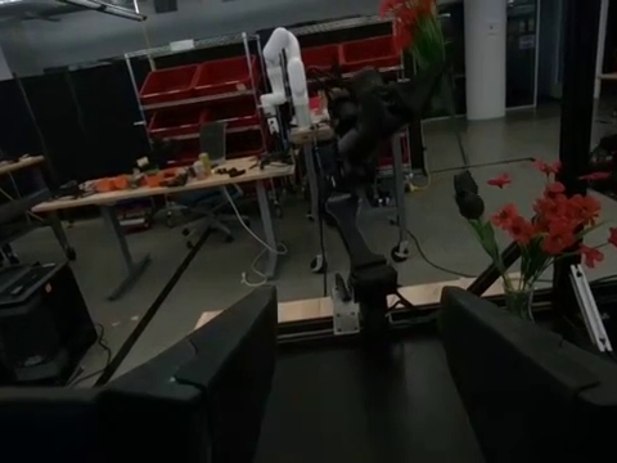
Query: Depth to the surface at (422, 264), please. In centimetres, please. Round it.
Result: 306 cm
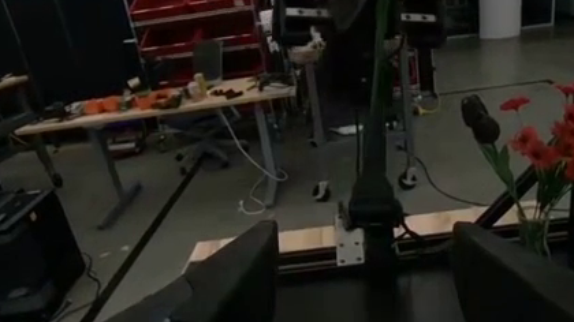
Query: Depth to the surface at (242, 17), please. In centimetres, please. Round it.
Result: 469 cm
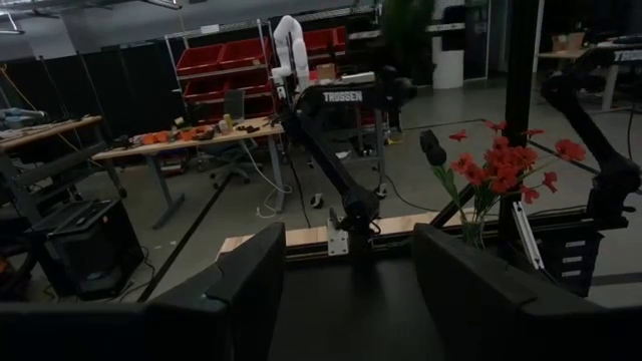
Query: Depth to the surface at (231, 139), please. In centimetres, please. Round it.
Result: 295 cm
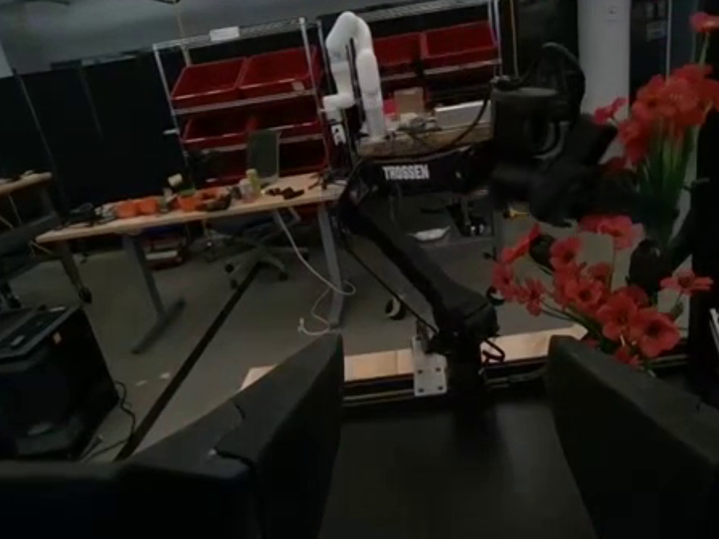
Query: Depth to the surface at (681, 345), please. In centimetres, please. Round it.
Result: 82 cm
